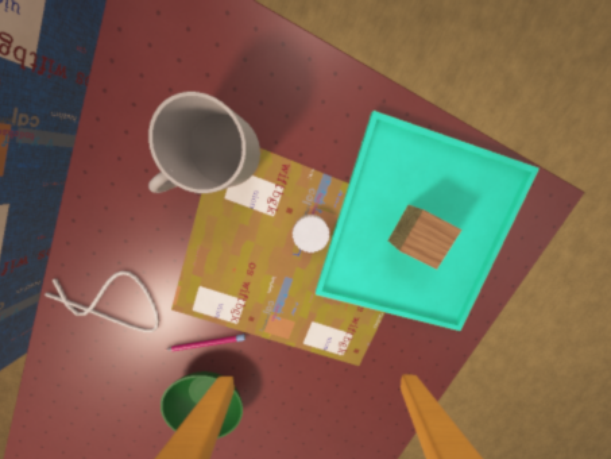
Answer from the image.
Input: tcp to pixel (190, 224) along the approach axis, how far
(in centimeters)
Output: 30.8 cm.
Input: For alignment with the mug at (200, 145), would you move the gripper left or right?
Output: Left.
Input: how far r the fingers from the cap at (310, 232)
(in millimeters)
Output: 293 mm.
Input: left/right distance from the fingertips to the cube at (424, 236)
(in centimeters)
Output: 13.1 cm to the right.
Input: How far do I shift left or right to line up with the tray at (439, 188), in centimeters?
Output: 16.6 cm to the right.
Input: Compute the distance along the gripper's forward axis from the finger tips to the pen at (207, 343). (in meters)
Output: 0.296 m.
